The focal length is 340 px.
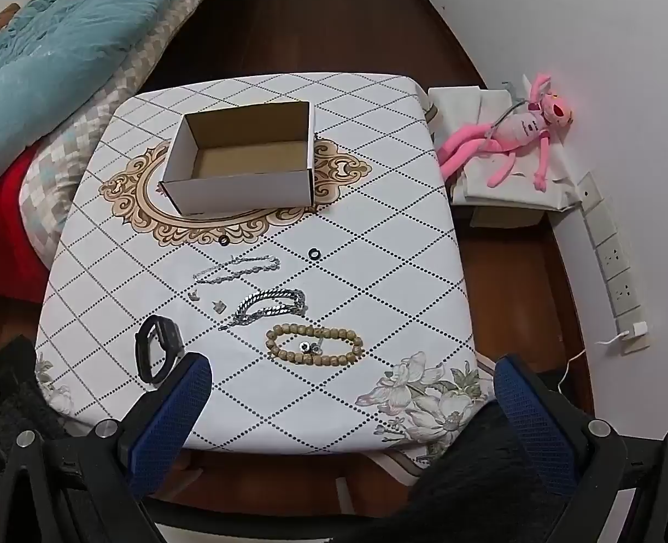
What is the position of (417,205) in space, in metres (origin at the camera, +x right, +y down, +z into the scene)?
(0.105, -0.083, 0.411)

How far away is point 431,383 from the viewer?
32.7 centimetres

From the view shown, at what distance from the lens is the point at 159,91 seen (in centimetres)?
51.1

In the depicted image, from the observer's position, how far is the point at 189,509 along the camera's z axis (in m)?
0.306

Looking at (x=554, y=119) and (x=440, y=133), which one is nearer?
(x=554, y=119)

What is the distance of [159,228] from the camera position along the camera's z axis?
395 millimetres

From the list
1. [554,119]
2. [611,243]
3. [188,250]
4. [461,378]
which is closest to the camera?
[461,378]

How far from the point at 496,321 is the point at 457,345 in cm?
54.2

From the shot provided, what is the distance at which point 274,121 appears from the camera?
0.412m

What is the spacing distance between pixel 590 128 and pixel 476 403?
714 mm

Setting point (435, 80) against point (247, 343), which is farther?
point (435, 80)

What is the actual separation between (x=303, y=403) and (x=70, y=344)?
0.312m

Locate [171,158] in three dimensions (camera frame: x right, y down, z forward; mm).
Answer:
(-198, -133, 357)

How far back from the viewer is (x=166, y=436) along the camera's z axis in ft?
0.252

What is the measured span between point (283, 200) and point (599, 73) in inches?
30.11

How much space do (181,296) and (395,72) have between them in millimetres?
1260

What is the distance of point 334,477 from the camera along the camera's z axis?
0.655 meters

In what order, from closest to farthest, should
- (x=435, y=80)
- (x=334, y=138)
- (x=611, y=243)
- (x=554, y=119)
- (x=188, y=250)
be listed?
(x=188, y=250) < (x=334, y=138) < (x=611, y=243) < (x=554, y=119) < (x=435, y=80)

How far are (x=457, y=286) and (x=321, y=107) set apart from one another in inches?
13.27

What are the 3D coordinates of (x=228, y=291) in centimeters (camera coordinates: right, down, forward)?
(-11.8, 2.3, 36.5)

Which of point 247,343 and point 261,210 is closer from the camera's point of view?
point 247,343

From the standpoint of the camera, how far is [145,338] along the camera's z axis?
1.075ft

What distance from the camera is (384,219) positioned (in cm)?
40.2
